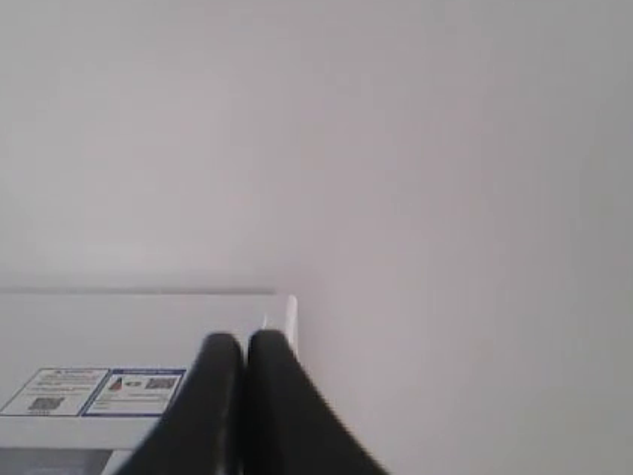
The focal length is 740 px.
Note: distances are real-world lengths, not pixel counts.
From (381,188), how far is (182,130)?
16.8 centimetres

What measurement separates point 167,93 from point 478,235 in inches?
10.87

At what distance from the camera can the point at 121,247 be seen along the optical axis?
2.037ft

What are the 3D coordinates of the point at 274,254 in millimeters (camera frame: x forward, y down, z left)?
(620, 14, 35)

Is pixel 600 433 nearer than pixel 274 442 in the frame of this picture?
No

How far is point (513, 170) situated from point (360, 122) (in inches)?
4.94

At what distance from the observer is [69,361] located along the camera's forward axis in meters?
0.464

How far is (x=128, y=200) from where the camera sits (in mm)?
610

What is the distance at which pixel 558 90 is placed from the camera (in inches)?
22.94

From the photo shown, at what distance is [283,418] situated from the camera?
0.090 m

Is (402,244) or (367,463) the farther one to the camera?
(402,244)

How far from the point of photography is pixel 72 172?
1.986 feet

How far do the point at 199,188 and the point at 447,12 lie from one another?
0.785ft

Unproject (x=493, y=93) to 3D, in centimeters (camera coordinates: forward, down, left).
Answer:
(58.4, -11.2, -13.7)

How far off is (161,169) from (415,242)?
0.217 meters

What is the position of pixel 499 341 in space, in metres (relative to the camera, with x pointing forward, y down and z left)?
(0.636, 0.085, -0.150)

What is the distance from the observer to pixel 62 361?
46.4cm

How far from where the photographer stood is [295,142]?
1.953 ft

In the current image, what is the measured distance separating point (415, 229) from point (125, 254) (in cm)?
24.4

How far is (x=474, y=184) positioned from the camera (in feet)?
1.977

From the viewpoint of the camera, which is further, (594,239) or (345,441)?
(594,239)
